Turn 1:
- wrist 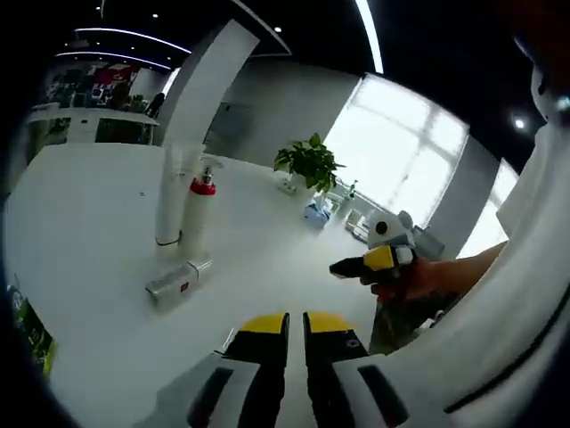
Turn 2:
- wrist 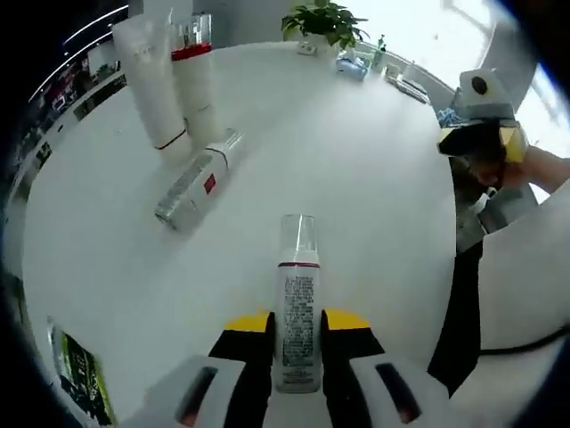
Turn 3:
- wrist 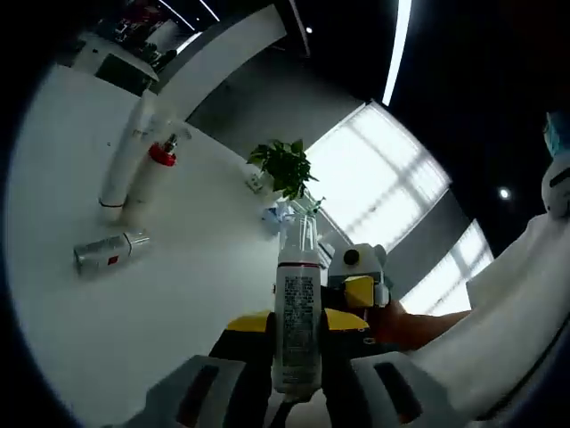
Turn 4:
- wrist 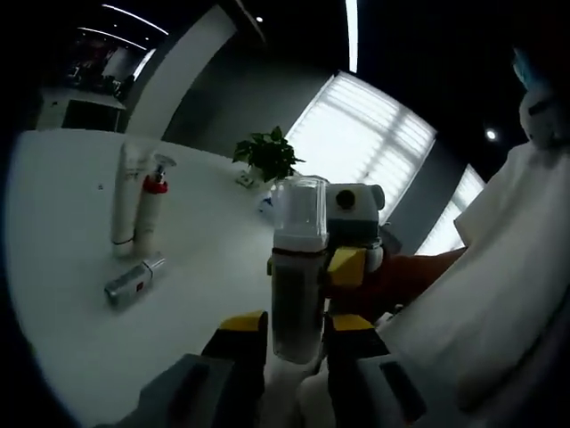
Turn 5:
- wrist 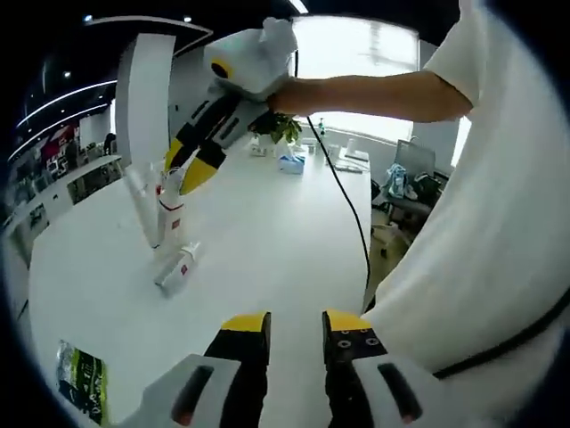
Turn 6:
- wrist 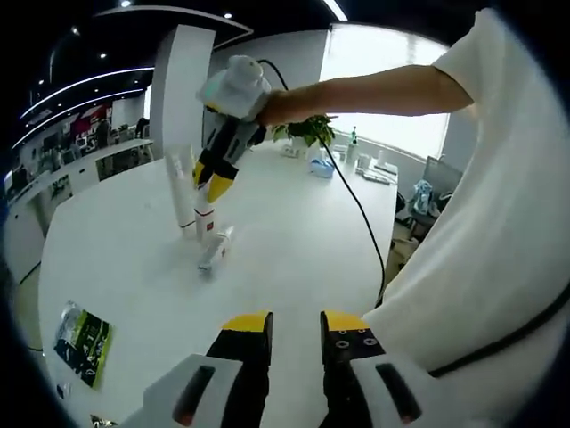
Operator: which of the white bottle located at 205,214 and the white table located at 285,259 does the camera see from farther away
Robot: The white table
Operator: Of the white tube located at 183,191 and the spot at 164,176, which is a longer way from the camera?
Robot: The spot at 164,176
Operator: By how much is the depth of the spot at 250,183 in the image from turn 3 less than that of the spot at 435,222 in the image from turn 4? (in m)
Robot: 1.09 m
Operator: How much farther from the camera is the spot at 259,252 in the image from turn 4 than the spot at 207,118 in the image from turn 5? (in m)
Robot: 0.33 m
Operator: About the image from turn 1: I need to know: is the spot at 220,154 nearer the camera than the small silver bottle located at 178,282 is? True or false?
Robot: False
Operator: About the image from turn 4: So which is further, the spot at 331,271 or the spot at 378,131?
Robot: The spot at 378,131
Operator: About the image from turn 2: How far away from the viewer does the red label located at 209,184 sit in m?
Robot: 0.16 m
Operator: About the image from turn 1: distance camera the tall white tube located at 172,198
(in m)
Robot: 0.21 m
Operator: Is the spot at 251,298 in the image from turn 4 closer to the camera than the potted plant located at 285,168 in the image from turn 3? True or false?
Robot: True
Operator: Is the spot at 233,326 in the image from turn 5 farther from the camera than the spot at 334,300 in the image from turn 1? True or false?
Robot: False
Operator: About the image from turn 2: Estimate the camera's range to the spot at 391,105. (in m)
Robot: 0.38 m
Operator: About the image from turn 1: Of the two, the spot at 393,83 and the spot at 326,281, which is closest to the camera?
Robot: The spot at 326,281
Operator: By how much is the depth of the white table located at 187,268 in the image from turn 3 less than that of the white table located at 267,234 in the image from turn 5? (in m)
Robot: 0.13 m
